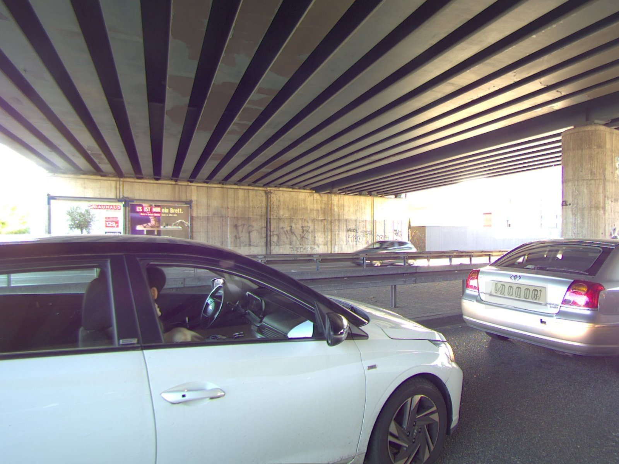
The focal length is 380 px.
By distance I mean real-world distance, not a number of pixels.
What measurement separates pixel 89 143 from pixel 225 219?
11.0 m

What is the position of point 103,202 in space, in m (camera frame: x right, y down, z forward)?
(-12.03, -1.65, 22.38)

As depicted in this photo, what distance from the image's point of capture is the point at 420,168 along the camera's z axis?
23806mm

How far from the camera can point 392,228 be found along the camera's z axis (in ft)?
110

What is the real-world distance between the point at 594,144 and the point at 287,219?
1965 cm

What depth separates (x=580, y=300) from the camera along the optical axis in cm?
392

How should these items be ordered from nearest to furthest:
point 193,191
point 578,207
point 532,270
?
point 532,270
point 578,207
point 193,191

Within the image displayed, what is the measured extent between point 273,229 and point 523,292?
24143 mm

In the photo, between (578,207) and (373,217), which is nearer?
(578,207)

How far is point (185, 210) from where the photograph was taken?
24.7 meters

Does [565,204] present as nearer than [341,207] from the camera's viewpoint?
Yes

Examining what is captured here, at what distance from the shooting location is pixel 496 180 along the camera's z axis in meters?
67.5

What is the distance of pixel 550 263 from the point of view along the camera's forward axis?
429 cm

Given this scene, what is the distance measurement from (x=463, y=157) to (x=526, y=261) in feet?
52.9

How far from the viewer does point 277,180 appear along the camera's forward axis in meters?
27.9

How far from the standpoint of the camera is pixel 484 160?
20211 millimetres

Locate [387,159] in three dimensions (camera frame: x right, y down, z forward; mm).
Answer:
(4018, -3598, 19603)

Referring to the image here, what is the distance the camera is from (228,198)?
26.2 m

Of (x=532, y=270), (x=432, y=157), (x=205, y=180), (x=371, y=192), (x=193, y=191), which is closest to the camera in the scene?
(x=532, y=270)

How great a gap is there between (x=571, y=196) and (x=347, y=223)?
19547 mm

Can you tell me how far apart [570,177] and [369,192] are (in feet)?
68.4

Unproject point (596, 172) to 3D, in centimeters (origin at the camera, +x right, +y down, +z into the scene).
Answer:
(914, -183, 1207)

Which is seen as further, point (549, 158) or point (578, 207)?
point (549, 158)
